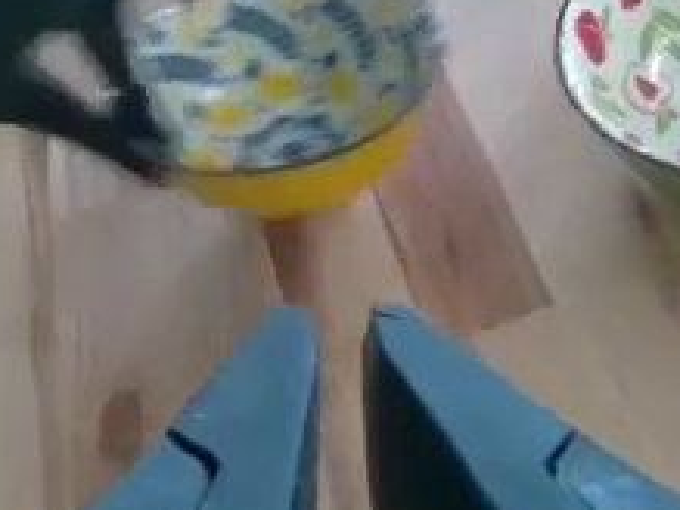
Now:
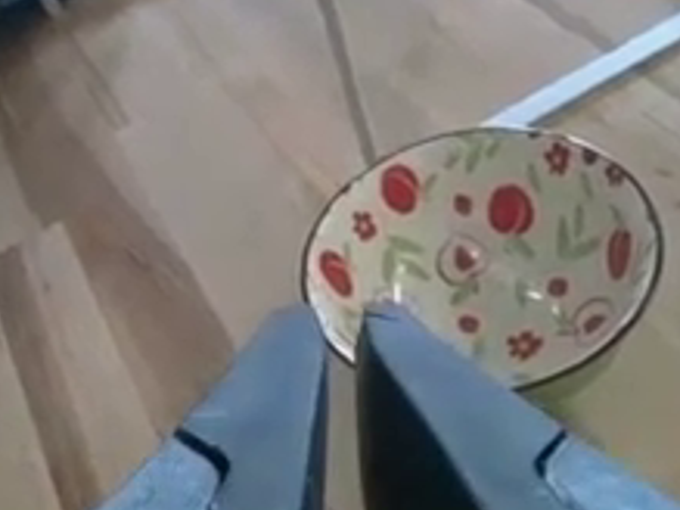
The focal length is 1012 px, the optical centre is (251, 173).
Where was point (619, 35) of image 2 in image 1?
out of view
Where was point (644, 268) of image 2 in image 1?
out of view
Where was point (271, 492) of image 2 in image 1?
on the gripper
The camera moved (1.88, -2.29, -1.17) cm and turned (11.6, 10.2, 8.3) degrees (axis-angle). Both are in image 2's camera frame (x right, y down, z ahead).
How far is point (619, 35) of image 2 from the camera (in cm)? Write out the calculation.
In image 1: out of view, so can't triangulate
Depth by eye: about 49.3 cm
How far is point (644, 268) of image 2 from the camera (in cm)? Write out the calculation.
In image 1: out of view, so can't triangulate
Depth by eye: about 32.8 cm
